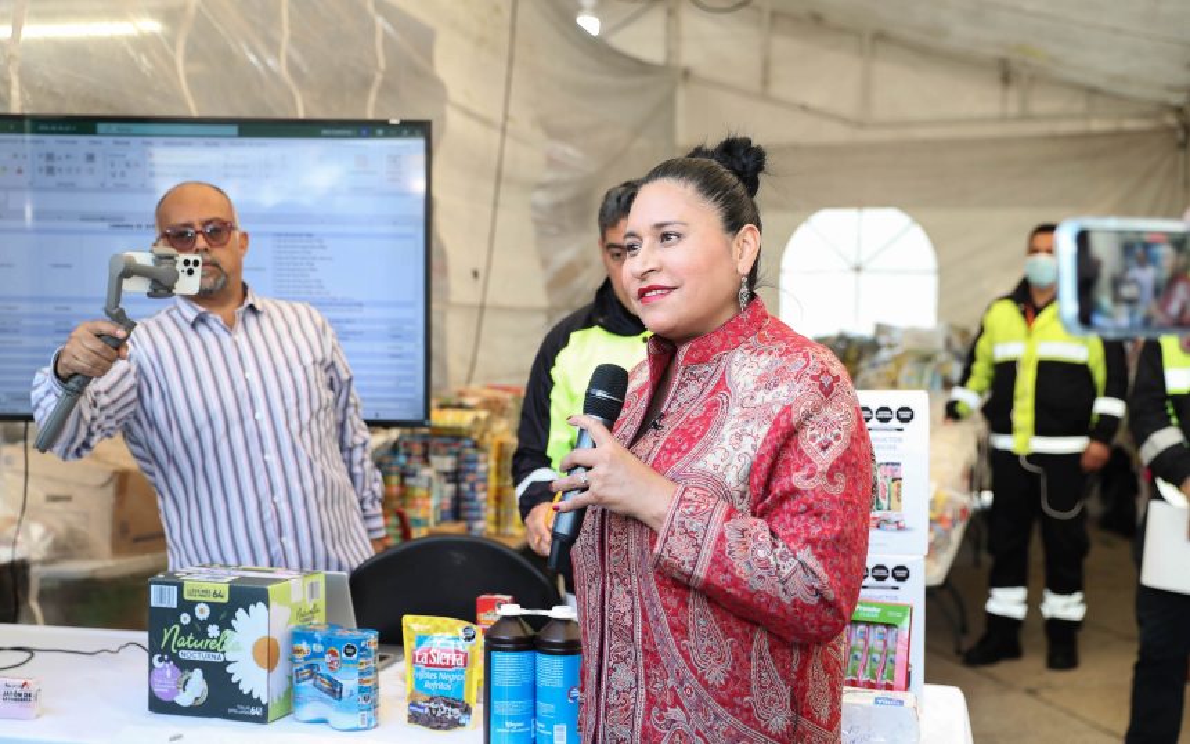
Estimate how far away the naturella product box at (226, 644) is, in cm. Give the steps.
Opposite edges: (147, 622), (325, 622)
Actual span: about 28.5 cm
Apparent span = 325 - 147 = 178 px
Focal length: about 1150 px
Distance = focal length * actual span / apparent span = 1150 * 28.5 / 178 = 184.1 cm
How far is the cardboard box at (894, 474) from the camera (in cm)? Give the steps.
Opposite edges: (893, 389), (895, 555)
Actual span: about 28.2 cm
Apparent span = sqrt((895 - 893)^2 + (555 - 389)^2) = 166 px
Distance = focal length * actual span / apparent span = 1150 * 28.2 / 166 = 195.4 cm
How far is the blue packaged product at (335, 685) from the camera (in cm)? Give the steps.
Opposite edges: (336, 626), (336, 730)
Actual span: about 16.4 cm
Apparent span = 730 - 626 = 104 px
Distance = focal length * actual span / apparent span = 1150 * 16.4 / 104 = 181.3 cm
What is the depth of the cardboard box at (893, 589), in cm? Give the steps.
Opposite edges: (894, 554), (894, 688)
Actual span: about 22.1 cm
Apparent span = 688 - 554 = 134 px
Distance = focal length * actual span / apparent span = 1150 * 22.1 / 134 = 189.7 cm
